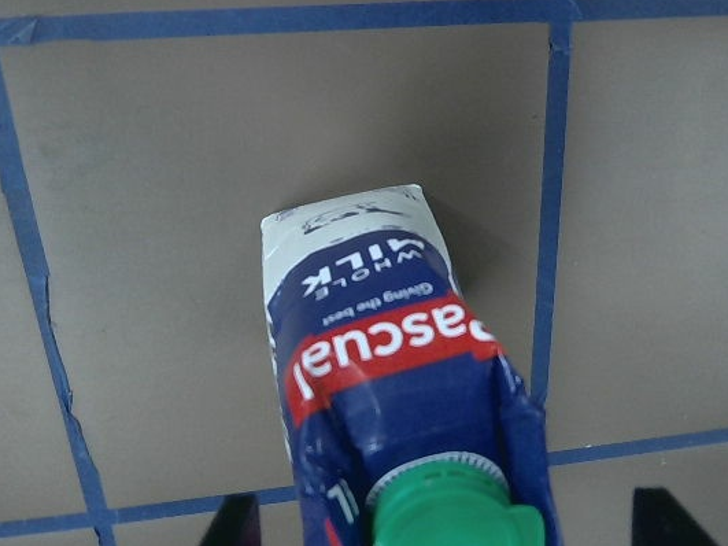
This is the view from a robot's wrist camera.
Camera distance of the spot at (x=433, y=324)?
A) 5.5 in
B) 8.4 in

A

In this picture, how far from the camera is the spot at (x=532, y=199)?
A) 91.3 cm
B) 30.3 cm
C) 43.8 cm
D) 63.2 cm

B

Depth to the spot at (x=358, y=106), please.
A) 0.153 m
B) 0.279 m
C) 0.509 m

B

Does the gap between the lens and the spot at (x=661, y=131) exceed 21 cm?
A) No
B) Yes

B

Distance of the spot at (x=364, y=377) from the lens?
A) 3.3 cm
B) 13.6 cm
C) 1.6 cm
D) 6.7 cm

B

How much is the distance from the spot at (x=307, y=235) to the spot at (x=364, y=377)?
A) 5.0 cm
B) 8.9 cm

B

